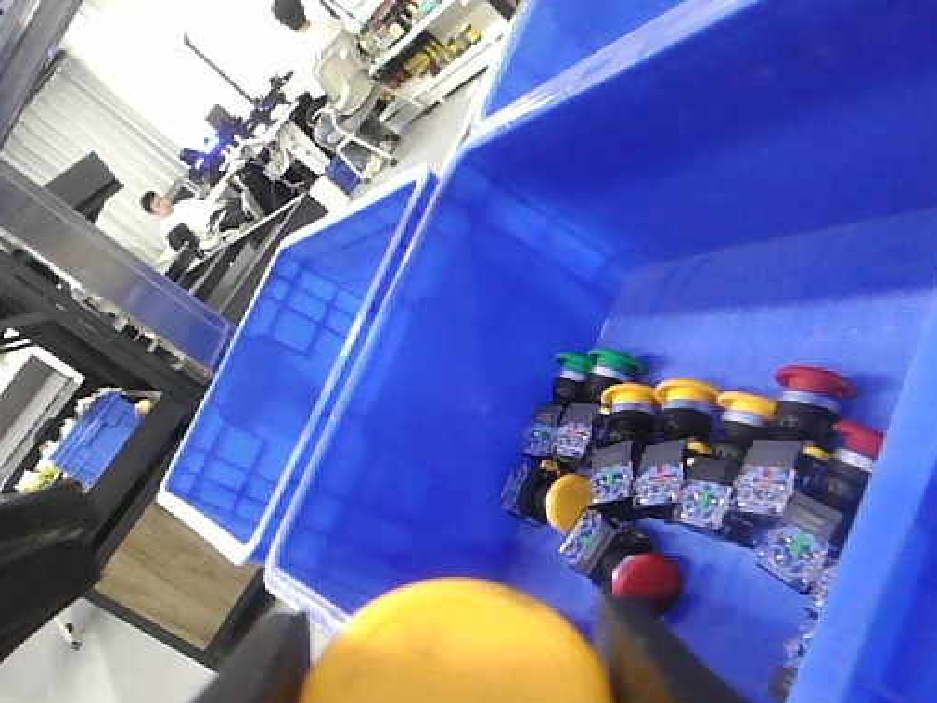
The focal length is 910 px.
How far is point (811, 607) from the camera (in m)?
0.401
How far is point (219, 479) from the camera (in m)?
0.991
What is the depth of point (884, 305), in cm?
45.0
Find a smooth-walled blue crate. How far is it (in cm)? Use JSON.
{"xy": [232, 477], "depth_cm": 99.6}
